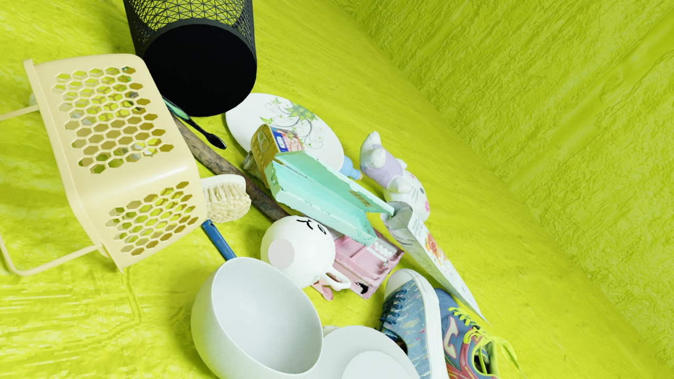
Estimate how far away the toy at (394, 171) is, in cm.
104.6
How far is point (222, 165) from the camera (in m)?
0.680
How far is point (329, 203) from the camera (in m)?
0.622
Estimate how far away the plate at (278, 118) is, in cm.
87.9
